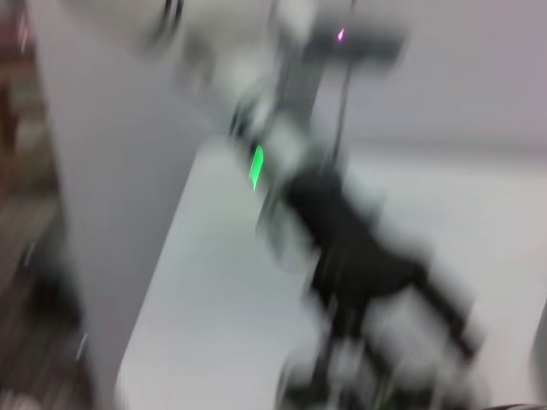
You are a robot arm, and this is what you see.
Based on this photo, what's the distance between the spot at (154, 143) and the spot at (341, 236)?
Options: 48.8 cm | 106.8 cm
48.8 cm
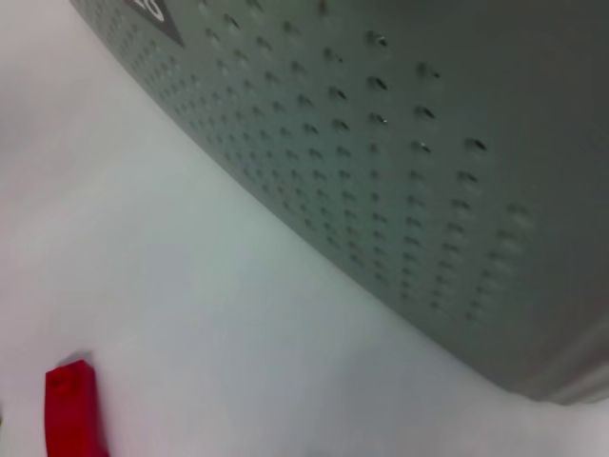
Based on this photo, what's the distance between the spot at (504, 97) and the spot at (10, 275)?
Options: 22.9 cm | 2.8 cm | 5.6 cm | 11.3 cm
22.9 cm
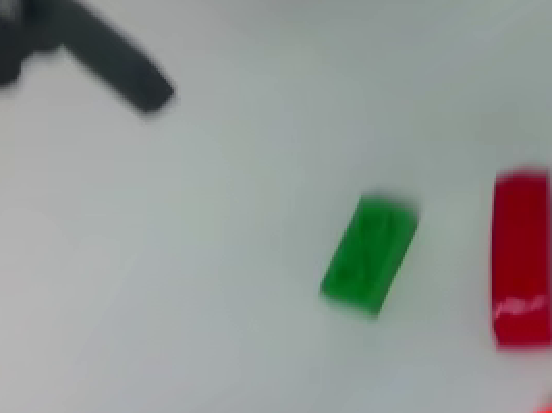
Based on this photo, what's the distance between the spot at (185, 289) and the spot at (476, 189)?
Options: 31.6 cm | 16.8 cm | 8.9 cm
8.9 cm
